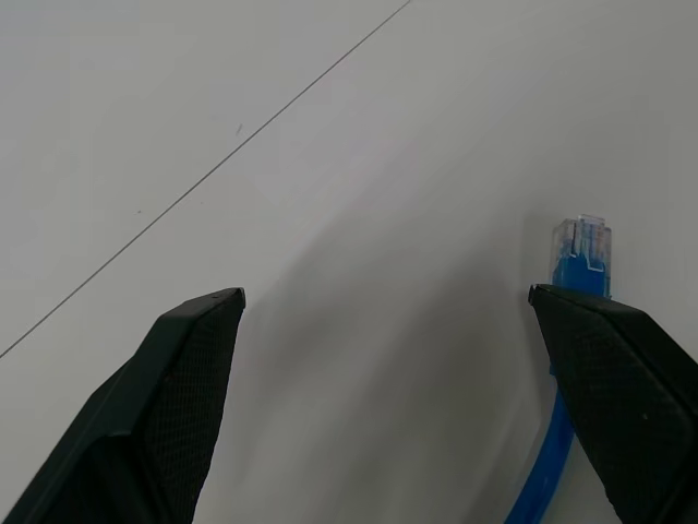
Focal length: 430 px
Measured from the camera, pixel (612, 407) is 7.0 cm away.
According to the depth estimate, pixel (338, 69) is 16.7 cm from the camera.
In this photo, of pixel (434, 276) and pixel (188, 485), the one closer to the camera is pixel (188, 485).
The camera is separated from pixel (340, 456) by 10.0 cm.
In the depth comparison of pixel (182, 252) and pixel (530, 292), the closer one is pixel (530, 292).
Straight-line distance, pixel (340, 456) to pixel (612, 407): 5.8 cm.
